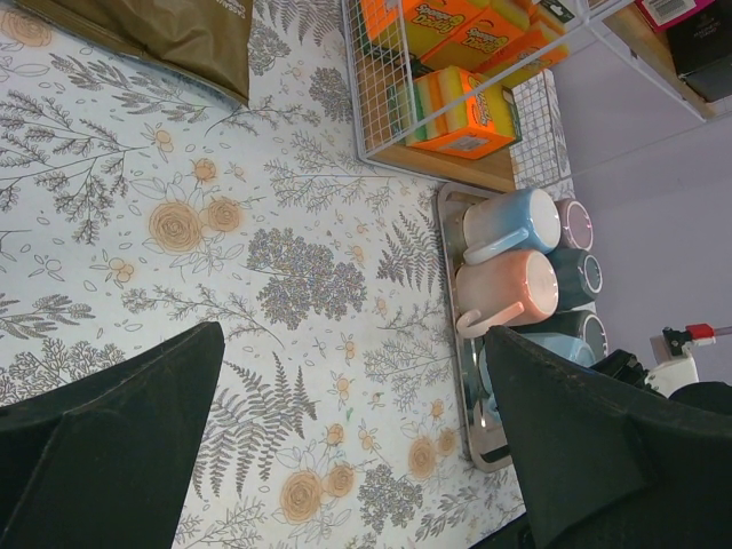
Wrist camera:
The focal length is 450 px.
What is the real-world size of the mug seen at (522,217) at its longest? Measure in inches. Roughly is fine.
5
